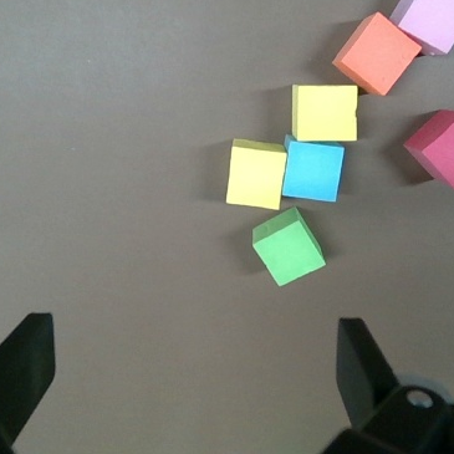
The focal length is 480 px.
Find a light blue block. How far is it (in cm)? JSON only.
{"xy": [312, 177], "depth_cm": 52.4}
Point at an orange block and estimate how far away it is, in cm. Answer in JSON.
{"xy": [378, 52], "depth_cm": 49.9}
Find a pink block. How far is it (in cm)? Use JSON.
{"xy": [453, 149], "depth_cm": 51.3}
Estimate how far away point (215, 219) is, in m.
0.60
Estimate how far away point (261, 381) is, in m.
0.63
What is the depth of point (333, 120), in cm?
51.2
